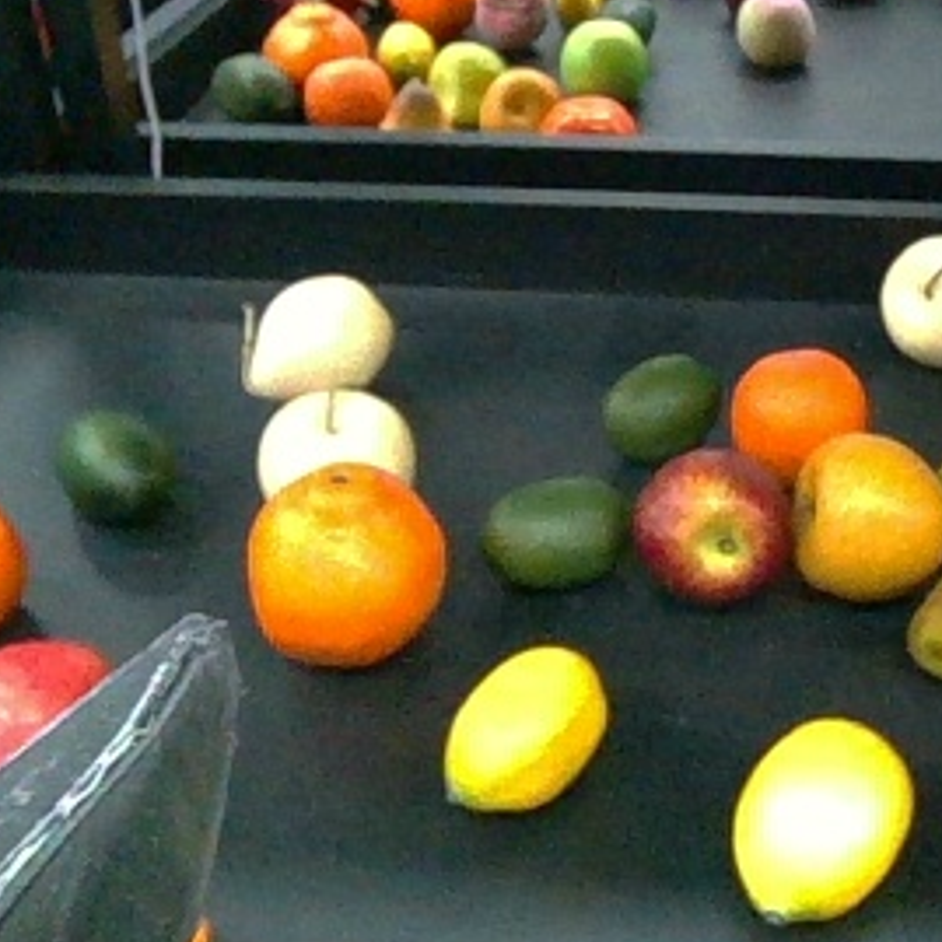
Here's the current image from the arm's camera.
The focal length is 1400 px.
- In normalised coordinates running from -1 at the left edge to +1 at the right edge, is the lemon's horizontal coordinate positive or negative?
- positive
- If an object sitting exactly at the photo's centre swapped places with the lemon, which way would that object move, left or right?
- right
